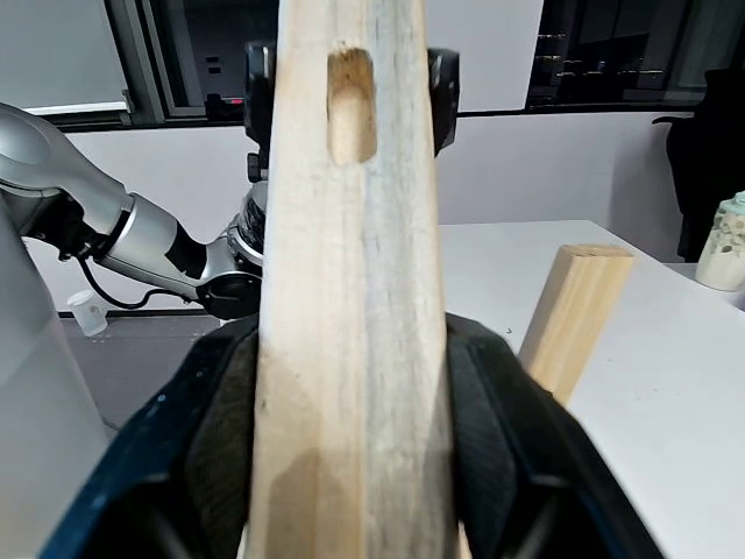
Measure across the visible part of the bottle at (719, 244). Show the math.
Real size ≈ 13.6 cm
Edges: (719, 205), (719, 289)
Size in pixels = 289 - 205 = 84 px
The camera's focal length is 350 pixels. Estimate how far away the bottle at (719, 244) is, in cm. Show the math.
Distance from the camera = focal length * real size / size in pixels = 350 * 13.6 / 84 = 56.7 cm
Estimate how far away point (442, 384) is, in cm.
7.1
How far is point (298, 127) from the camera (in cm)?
8.8
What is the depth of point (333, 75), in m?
0.090
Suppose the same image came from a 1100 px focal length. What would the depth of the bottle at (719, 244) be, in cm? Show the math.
Distance from the camera = focal length * real size / size in pixels = 1100 * 13.6 / 84 = 178.1 cm
